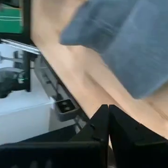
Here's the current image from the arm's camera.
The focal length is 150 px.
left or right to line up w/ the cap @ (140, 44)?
right
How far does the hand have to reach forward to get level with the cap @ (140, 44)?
59 mm
